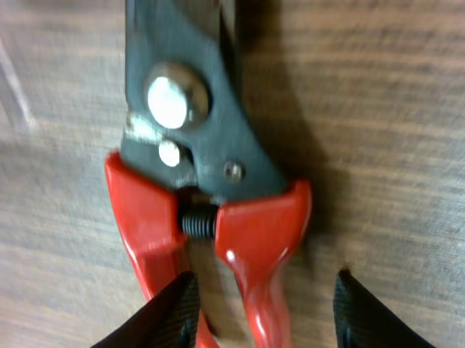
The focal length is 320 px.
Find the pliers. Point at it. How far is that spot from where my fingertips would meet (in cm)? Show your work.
Where the fingertips would meet: pixel (266, 288), depth ≈ 9.5 cm
Pliers: pixel (189, 146), depth ≈ 7.1 cm
Ahead = object depth − fingertip depth = 7.1 − 9.5 = -2.4 cm
Right of the fingertips ≈ -1.7 cm
Down from the fingertips ≈ -4.1 cm
Total distance = √(ahead² + right² + down²) = √((-2.4)² + (-1.7)² + (-4.1)²) = 5.0 cm
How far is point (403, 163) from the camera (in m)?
0.07
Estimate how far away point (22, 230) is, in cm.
13.1
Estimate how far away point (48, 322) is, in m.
0.17
